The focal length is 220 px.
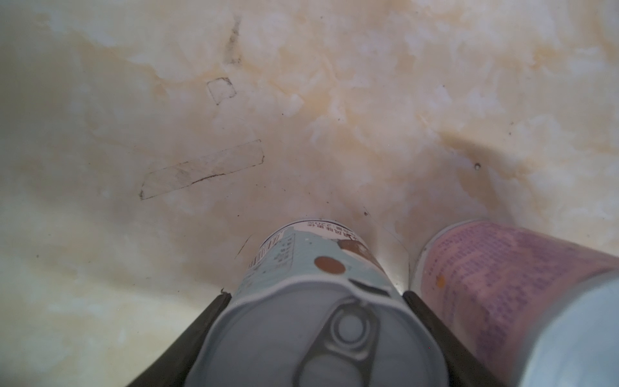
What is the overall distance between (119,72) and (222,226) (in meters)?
0.090

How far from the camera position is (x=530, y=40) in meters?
0.115

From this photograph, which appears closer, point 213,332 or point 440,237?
point 213,332

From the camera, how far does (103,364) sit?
121 mm

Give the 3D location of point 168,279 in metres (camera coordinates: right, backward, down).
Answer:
(-0.079, -0.119, 0.049)

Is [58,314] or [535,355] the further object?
[58,314]

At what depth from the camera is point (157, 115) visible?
113mm

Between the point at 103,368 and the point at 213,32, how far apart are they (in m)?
0.182

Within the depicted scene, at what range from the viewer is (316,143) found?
11.6cm

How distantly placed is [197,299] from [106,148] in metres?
0.089

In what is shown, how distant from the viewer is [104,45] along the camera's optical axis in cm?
10.9

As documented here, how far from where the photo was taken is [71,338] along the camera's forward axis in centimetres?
12.0

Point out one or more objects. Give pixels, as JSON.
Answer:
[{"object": "pale-blue can", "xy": [318, 322]}]

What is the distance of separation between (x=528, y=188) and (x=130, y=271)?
0.736 feet

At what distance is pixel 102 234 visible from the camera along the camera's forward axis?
0.381 ft

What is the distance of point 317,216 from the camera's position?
0.119 meters

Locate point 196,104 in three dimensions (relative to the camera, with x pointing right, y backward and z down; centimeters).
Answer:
(-6.1, -11.3, -3.8)

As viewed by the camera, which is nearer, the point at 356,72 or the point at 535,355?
the point at 535,355
